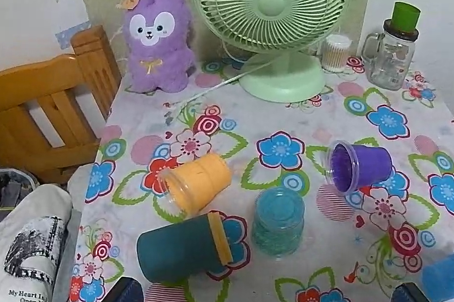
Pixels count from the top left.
The purple cup at (x=365, y=165) should sit in the middle of the final image. Trimming is not allowed, only adding canvas: which side, right or left? Right.
After a horizontal flip of the picture, would the purple cup at (x=365, y=165) sit further to the right or left than the orange cup at (x=198, y=181)? Left.
